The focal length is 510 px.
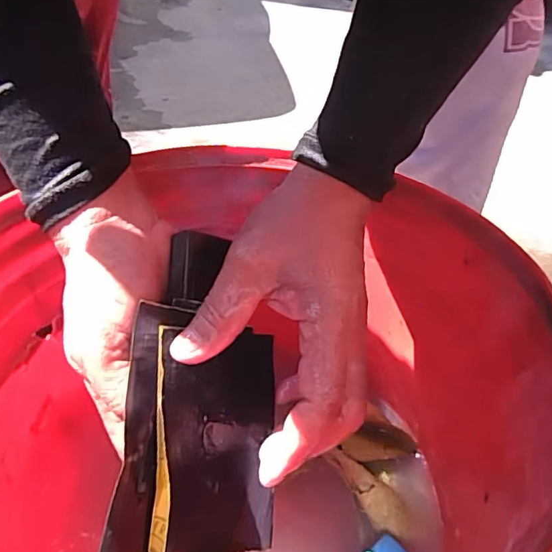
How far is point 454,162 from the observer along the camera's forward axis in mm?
398

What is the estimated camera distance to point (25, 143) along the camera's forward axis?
253 mm

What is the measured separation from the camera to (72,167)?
259mm

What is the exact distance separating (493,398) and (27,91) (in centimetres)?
29.6

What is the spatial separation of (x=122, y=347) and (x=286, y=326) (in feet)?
0.31

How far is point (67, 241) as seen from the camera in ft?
0.86

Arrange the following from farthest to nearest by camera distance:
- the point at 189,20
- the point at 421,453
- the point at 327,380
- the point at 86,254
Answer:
the point at 189,20, the point at 421,453, the point at 86,254, the point at 327,380

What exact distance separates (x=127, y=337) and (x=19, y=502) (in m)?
0.16

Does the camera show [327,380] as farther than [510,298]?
No

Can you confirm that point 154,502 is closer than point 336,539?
Yes

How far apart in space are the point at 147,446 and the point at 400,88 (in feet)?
0.76

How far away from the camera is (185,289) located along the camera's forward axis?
0.28 m

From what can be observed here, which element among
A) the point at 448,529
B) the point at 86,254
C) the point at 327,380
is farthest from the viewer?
the point at 448,529

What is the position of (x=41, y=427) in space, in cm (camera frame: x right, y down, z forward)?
(-15.7, 10.1, 35.1)

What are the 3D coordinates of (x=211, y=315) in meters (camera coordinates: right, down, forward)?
(-0.031, 0.019, 0.245)

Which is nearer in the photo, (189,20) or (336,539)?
(336,539)

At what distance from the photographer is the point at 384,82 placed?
11.16 inches

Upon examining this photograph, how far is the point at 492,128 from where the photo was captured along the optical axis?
372mm

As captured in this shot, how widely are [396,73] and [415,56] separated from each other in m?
0.01

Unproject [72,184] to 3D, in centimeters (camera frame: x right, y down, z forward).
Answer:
(-10.2, -4.6, 25.8)

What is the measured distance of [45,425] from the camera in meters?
0.35

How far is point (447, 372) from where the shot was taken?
1.095ft

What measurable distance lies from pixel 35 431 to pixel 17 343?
7.1cm
